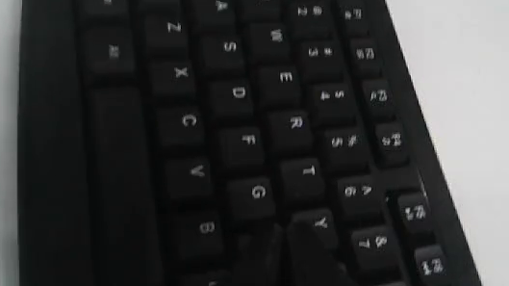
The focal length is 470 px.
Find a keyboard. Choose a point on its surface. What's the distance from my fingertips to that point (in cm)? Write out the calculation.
Where the fingertips would meet: pixel (283, 281), depth ≈ 12.0 cm
Keyboard: pixel (216, 90), depth ≈ 16.5 cm
Ahead = object depth - fingertip depth = 16.5 - 12.0 = 4.5 cm
Right of the fingertips ≈ -2.3 cm
Down from the fingertips ≈ -5.4 cm
Total distance = sqrt(ahead^2 + right^2 + down^2) = sqrt(4.5^2 + (-2.3)^2 + (-5.4)^2) = 7.4 cm
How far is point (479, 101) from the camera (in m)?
0.223
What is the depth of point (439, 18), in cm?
23.4
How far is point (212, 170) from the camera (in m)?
0.156
